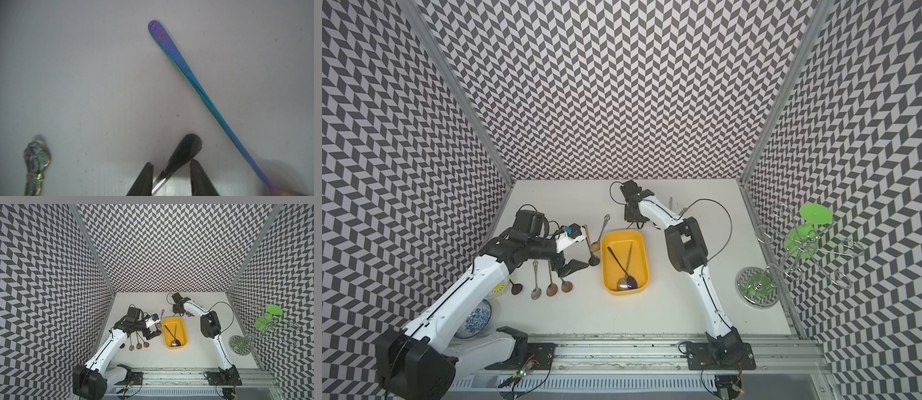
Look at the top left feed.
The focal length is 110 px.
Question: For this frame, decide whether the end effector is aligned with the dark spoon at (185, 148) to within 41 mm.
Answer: yes

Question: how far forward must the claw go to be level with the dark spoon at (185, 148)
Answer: approximately 0.007 m

